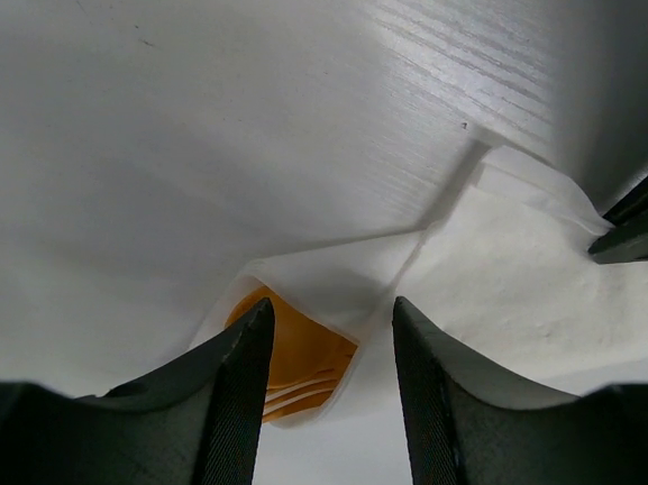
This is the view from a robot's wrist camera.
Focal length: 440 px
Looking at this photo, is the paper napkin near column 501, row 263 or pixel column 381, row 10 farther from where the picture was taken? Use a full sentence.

Between pixel column 381, row 10 and the paper napkin near column 501, row 263, the one that lies farther from the camera is the paper napkin near column 501, row 263.

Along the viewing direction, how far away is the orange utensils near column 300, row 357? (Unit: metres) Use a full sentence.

The depth of the orange utensils near column 300, row 357 is 0.16 m.

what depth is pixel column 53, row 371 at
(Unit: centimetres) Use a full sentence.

Seen from the camera, pixel column 53, row 371 lies at a depth of 18 cm.

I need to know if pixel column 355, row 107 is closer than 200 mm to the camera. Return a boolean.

True

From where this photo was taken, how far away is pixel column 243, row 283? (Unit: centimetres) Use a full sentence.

Pixel column 243, row 283 is at a depth of 16 cm.

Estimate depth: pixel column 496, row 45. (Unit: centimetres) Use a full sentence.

The estimated depth of pixel column 496, row 45 from the camera is 12 cm.

